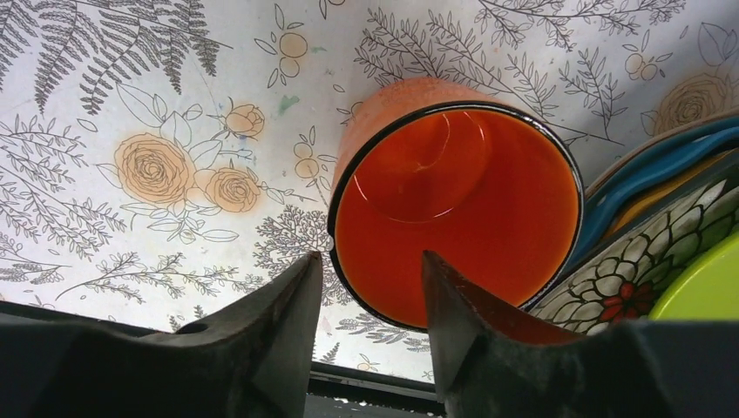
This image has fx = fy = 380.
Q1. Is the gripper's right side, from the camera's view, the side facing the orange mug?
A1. yes

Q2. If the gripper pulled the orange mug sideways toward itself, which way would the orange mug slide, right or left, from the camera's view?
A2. left

